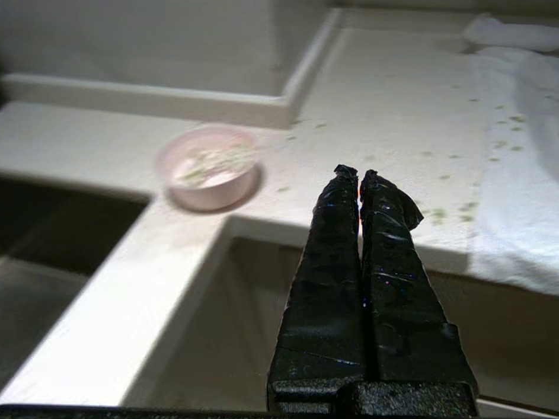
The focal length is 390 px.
### Along the optical axis, what's the offset from pixel (465, 153) to pixel (24, 85)? (Unit: centimetres)
roughly 17.2 cm

### Need depth of pixel (115, 219) from the camera. (Unit: centimetres)
roughly 54.5 cm

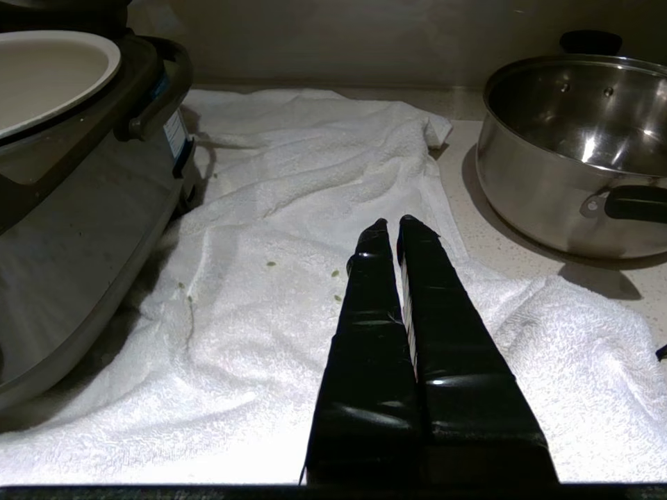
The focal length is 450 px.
### Along the optical axis, what's the offset from pixel (179, 343) to pixel (317, 23)? (Unit: centimetres)
roughly 24.5 cm

### Need depth of pixel (240, 367) from the camera. (Unit: centimetres)
roughly 34.8 cm

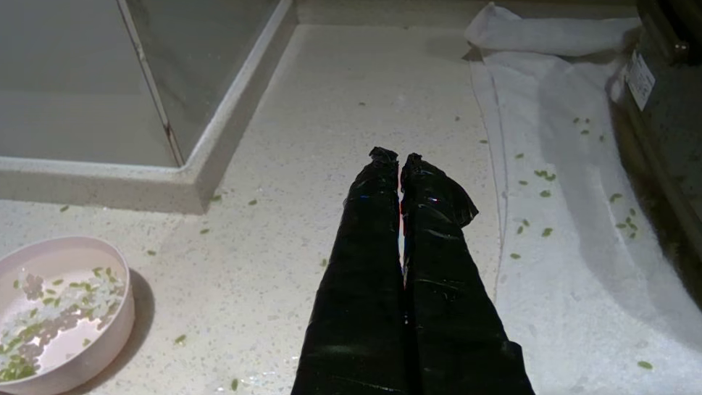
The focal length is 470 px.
### Along the optical axis, what's the offset from pixel (690, 364) to pixel (290, 88)? (Unit: centimetres)
roughly 27.8 cm

### Need depth of pixel (18, 109) from the camera. (Unit: centimetres)
roughly 39.9 cm

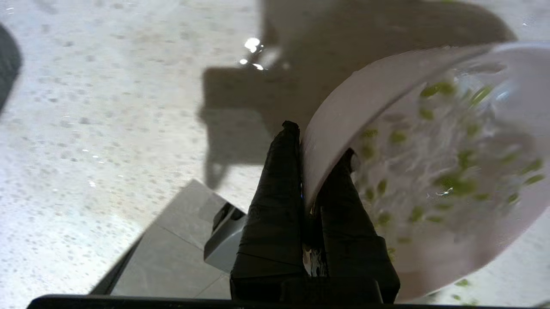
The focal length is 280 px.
### Need depth of pixel (27, 198) from the camera. (Unit: centimetres)
roughly 16.3 cm

